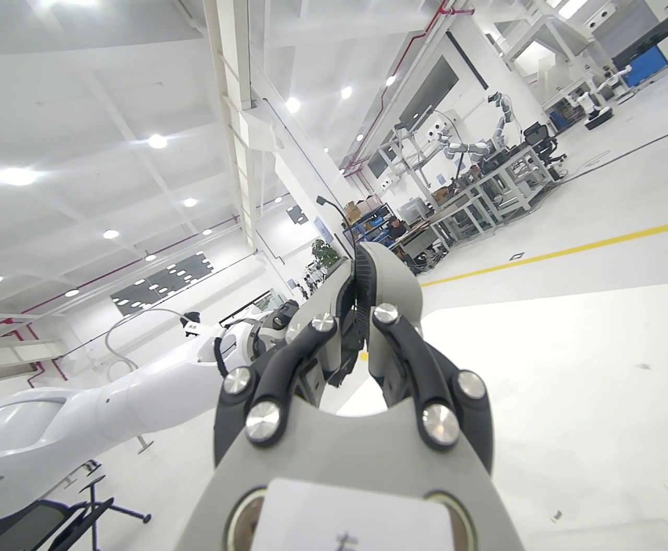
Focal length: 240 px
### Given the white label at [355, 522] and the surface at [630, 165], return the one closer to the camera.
The white label at [355, 522], I think.

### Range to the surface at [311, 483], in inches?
1.9 in.

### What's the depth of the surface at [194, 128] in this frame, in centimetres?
It's roughly 350.5 cm from the lens.

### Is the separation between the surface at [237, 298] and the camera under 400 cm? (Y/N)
N.

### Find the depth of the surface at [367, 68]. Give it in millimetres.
The camera is 4307 mm from the surface at [367, 68].

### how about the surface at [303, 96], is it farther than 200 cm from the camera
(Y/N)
Y.

